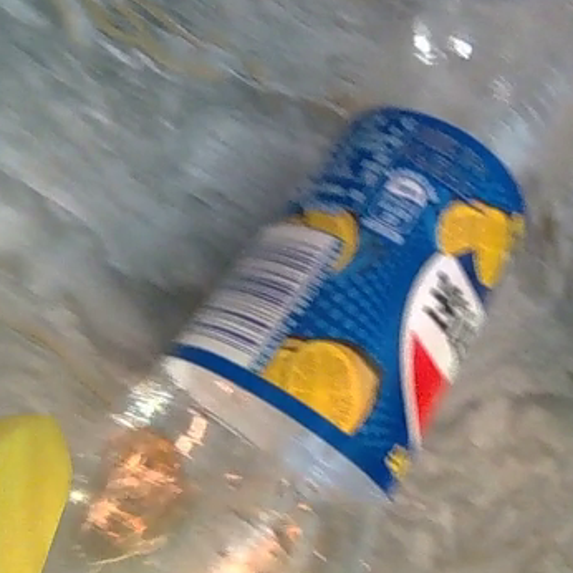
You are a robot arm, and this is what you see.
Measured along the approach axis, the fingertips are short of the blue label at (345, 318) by 0.038 metres.
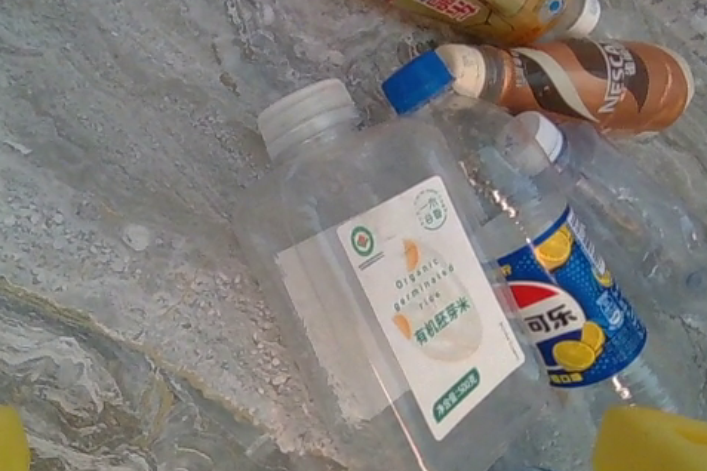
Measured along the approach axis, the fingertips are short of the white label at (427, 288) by 0.126 metres.
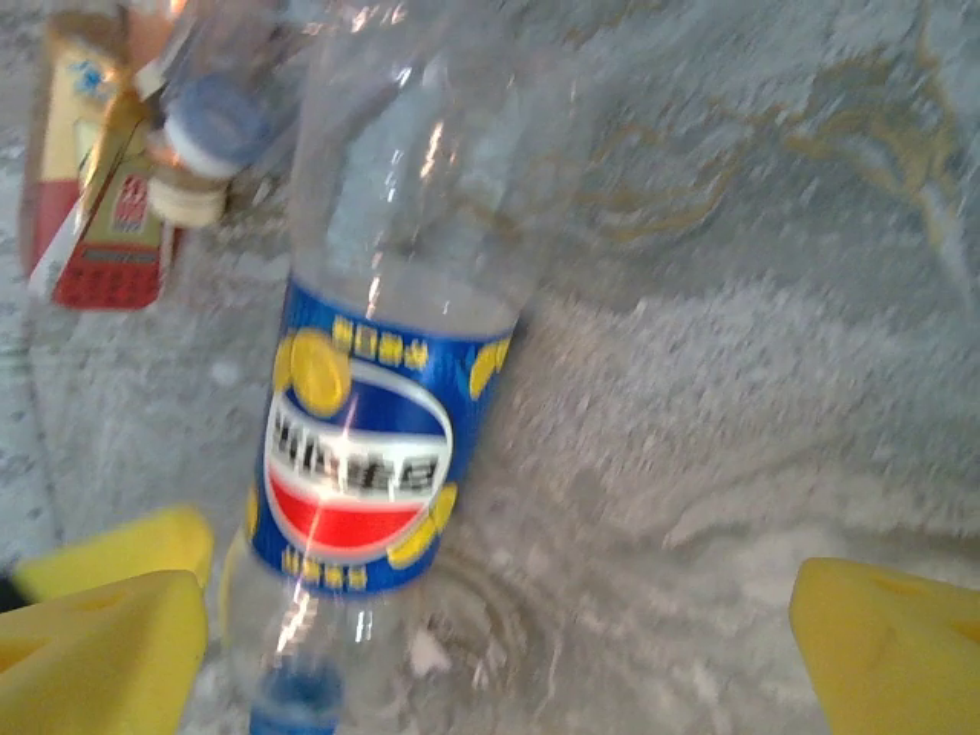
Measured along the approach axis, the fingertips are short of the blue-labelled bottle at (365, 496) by 0.049 metres.
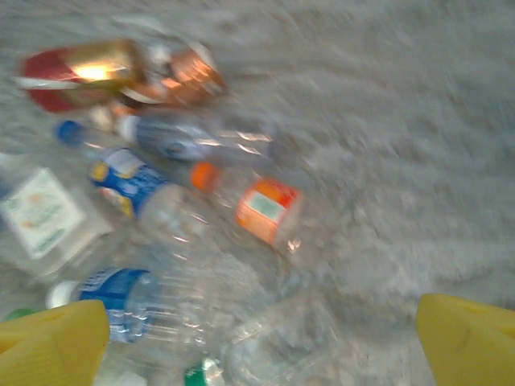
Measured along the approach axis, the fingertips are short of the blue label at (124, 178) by 0.218 metres.
